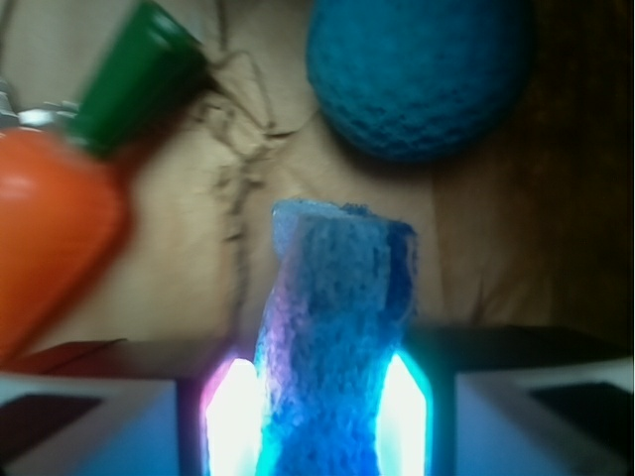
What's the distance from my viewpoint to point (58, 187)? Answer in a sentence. By my estimate, point (58, 187) is 6.1 cm from the camera.
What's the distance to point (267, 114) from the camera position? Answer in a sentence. Seen from the camera, point (267, 114) lies at a depth of 8.1 cm.
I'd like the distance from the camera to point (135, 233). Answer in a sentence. Seen from the camera, point (135, 233) lies at a depth of 8.1 cm.
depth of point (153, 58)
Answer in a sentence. Point (153, 58) has a depth from the camera of 6.5 cm.
